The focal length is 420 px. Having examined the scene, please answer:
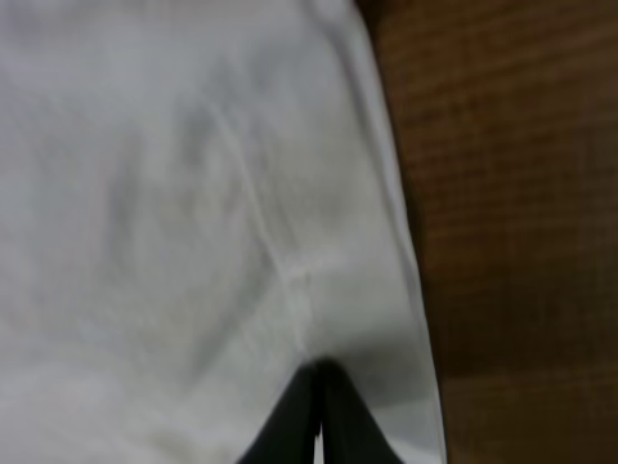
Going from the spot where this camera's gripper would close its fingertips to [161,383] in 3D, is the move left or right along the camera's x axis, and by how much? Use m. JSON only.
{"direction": "left", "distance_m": 0.043}

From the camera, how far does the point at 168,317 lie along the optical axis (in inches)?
4.10

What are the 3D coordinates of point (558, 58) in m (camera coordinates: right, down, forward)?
(0.037, -0.026, 0.061)

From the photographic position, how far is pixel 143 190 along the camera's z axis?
9.2cm

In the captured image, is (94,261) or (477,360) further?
(94,261)

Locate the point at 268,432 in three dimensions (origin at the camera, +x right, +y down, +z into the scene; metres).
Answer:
(-0.006, 0.030, 0.062)

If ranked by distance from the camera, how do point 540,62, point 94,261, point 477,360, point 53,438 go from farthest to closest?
point 53,438 > point 94,261 > point 477,360 > point 540,62

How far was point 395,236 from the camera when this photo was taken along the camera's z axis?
7.9 centimetres

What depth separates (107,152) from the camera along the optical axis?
3.58 inches

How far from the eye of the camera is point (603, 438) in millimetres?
83

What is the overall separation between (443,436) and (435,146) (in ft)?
0.218

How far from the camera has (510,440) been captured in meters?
0.089

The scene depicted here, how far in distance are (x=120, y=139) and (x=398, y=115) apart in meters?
0.058

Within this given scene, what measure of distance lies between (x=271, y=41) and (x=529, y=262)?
0.199ft

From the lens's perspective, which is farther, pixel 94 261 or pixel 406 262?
pixel 94 261

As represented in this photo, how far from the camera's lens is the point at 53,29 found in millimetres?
84

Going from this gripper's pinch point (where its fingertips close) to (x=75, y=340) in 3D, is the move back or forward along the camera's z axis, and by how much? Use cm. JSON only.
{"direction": "forward", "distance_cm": 2.4}

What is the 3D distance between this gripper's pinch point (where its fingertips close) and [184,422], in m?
0.048

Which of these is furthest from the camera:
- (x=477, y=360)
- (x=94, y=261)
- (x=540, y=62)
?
(x=94, y=261)

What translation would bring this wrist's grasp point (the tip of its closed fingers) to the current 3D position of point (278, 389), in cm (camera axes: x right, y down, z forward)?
(-1.0, 0.4, 0.7)

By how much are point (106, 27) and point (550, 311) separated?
100mm

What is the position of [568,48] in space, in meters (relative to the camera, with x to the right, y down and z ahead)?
(0.038, -0.027, 0.060)

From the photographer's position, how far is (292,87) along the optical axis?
7.5 centimetres

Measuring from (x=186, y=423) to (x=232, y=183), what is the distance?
0.075 m

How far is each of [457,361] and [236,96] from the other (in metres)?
0.069

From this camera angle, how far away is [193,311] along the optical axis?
10.0 cm
